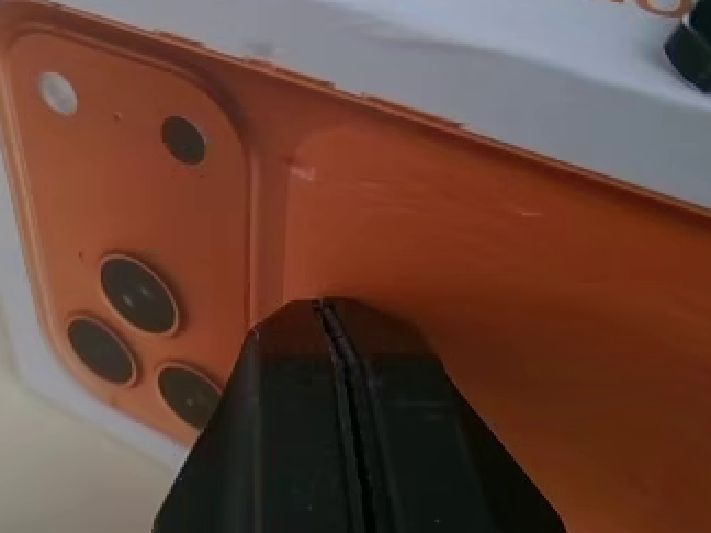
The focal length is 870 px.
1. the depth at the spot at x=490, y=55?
~0.080 meters
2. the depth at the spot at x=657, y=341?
~0.087 meters
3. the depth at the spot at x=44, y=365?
~0.148 meters
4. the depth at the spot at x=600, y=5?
~0.088 meters
